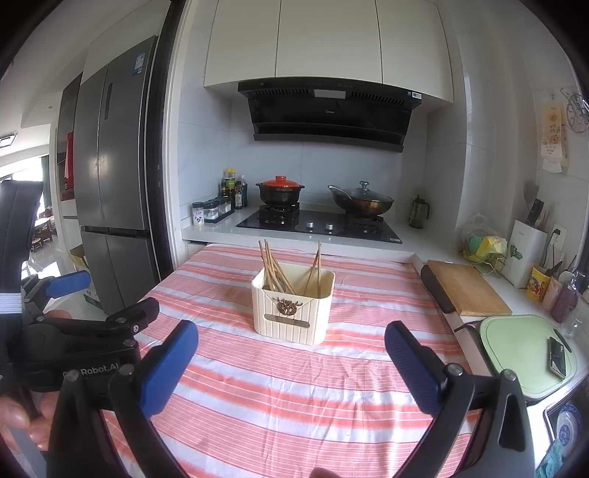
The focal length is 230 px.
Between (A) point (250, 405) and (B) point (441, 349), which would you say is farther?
(B) point (441, 349)

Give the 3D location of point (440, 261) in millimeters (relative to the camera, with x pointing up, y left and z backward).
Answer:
(-28, -545, -691)

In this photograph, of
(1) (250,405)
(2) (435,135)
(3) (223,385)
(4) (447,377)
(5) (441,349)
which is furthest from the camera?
(2) (435,135)

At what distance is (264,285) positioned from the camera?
1.670ft

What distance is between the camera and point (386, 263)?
830 mm

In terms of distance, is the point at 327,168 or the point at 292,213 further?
the point at 327,168

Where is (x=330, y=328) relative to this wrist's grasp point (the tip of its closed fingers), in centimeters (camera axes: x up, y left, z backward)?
(-13.6, -9.1, -37.0)

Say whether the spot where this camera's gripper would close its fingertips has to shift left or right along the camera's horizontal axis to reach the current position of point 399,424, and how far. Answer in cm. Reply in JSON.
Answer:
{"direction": "right", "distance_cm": 18.0}

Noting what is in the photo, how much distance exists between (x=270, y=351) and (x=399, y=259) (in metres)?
0.65

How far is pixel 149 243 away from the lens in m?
0.95

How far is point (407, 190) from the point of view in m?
1.24

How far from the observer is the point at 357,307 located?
57.3cm

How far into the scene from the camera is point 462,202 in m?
0.77

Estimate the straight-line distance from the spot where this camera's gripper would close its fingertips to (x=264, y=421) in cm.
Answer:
27.7

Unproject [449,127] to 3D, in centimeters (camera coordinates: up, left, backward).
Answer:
(63.2, -79.3, -78.1)

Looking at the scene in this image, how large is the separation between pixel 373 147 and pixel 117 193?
1.42 meters

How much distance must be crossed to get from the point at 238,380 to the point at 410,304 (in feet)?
1.65

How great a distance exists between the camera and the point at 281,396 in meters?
0.33

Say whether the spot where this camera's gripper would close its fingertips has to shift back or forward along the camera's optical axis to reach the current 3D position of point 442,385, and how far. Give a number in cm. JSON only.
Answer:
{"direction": "back", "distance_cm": 6.9}

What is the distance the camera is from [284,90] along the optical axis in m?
0.88

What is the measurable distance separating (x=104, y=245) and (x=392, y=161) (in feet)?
6.07

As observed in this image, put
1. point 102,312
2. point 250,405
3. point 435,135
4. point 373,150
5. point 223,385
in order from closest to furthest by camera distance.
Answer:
point 250,405, point 223,385, point 435,135, point 373,150, point 102,312

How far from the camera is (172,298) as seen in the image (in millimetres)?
562

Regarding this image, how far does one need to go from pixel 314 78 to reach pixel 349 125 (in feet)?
1.12

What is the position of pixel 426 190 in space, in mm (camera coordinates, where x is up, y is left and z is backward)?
(378, -813, -1133)

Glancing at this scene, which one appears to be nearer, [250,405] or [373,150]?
[250,405]

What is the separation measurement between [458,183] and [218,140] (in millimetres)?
1290
